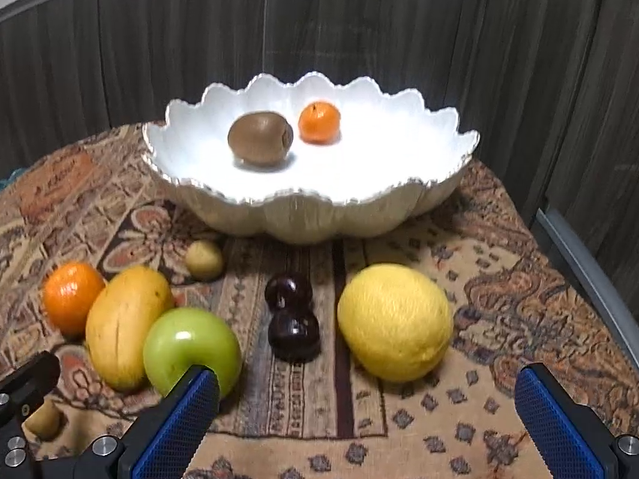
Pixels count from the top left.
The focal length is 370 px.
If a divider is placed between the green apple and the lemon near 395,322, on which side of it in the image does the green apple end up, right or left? Left
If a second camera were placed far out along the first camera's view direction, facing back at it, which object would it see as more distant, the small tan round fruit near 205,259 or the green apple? The green apple
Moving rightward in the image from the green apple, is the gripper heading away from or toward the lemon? Toward
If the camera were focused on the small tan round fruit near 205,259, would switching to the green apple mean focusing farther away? No
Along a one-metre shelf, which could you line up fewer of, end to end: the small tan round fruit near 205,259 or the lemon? The lemon
